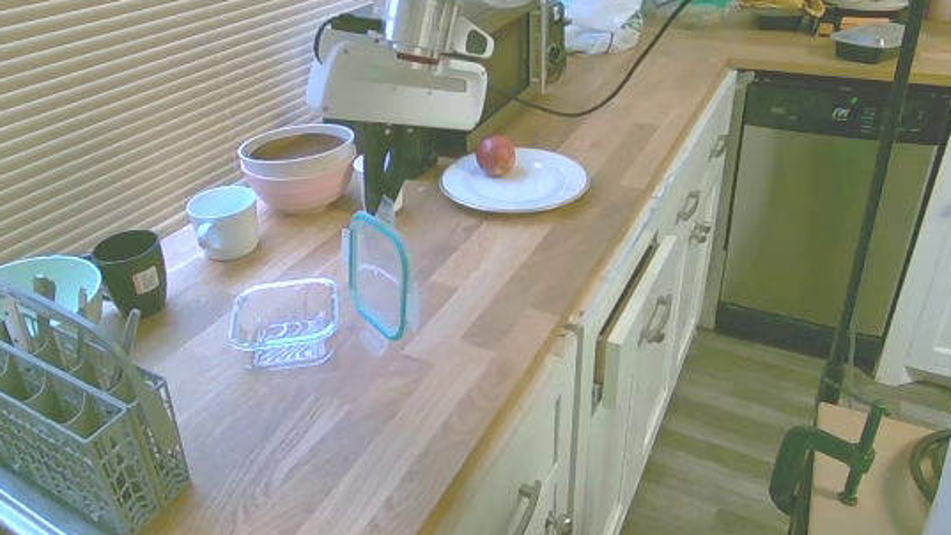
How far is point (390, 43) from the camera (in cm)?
67.4
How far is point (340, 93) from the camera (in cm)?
65.7
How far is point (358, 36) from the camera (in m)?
0.660
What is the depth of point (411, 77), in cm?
70.0
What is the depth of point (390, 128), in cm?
71.0
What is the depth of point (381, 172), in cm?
72.2
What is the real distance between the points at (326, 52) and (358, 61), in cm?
3.1
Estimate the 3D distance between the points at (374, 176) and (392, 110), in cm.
7.7
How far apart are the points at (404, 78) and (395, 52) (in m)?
0.031
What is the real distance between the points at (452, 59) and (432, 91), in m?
0.038
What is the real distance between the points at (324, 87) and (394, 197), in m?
0.151
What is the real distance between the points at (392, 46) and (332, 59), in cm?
6.5
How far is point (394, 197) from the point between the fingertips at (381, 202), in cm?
1.6
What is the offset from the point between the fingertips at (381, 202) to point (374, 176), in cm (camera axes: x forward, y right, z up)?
-1.5, -0.7, 2.8
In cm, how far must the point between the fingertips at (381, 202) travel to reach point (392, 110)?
10.7
